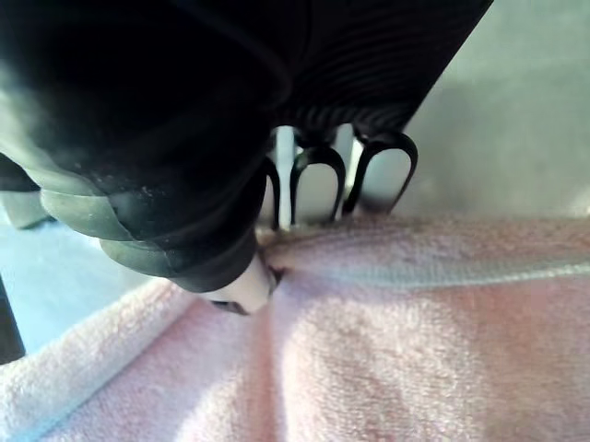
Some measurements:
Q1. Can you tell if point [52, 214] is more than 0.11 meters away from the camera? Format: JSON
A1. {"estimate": false}

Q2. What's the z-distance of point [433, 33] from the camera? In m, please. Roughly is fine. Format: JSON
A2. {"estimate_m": 0.06}

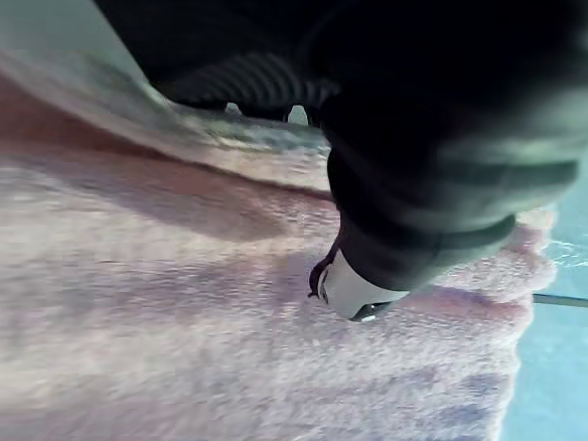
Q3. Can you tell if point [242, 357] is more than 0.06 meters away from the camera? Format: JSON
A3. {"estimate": true}

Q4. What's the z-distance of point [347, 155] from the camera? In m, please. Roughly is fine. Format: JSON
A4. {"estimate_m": 0.07}

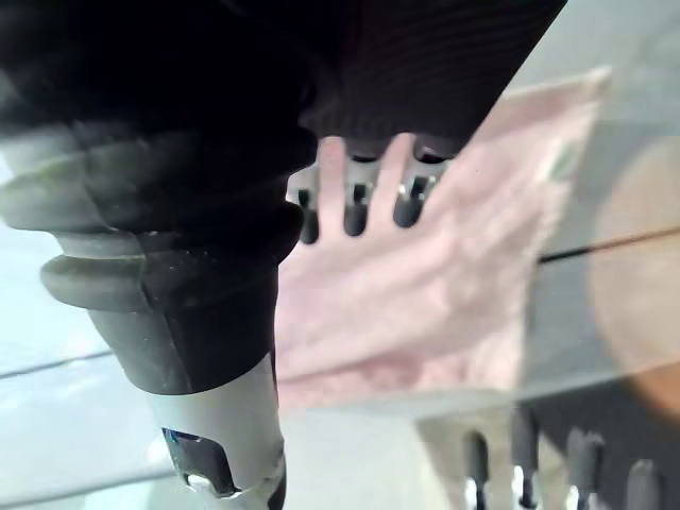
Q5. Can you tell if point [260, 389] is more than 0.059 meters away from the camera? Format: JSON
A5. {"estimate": true}

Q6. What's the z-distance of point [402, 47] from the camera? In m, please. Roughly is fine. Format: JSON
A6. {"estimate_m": 0.06}

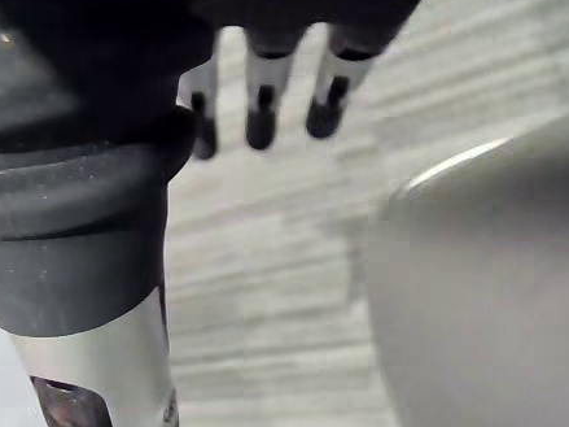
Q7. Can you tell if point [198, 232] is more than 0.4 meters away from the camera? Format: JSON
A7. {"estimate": true}

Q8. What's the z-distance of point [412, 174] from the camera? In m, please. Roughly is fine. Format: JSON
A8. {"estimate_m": 0.55}

